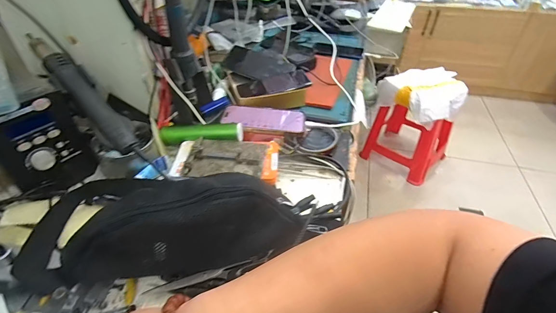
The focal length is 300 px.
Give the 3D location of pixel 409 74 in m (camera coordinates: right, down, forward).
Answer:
(0.746, -0.465, 1.713)

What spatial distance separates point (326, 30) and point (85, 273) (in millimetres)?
1051

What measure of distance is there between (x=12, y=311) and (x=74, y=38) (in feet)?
1.35

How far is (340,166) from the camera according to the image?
52.5 cm

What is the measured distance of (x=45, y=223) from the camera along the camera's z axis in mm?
402

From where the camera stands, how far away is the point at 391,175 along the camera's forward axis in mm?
1682

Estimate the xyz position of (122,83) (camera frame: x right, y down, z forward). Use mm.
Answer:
(-280, -132, 545)

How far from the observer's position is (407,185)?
1.66 metres

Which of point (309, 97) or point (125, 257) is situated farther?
point (309, 97)

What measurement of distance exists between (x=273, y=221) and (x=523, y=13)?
2.69 meters

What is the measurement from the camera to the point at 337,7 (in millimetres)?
1186

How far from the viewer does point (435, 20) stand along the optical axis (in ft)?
7.38

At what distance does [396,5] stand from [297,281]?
1.62 meters

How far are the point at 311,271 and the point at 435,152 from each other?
1829mm

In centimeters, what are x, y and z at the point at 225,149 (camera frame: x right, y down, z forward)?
(-9.1, -1.2, 52.3)

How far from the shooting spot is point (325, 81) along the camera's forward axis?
754 mm

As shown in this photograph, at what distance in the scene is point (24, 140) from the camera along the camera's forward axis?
413 mm

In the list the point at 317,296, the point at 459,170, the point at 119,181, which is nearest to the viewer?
the point at 317,296

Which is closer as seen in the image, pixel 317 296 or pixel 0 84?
pixel 317 296

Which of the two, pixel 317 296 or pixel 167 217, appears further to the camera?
pixel 167 217

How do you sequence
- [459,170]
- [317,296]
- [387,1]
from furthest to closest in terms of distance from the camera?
[459,170] → [387,1] → [317,296]

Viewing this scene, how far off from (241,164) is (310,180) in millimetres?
121

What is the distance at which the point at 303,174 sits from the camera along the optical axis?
1.736ft
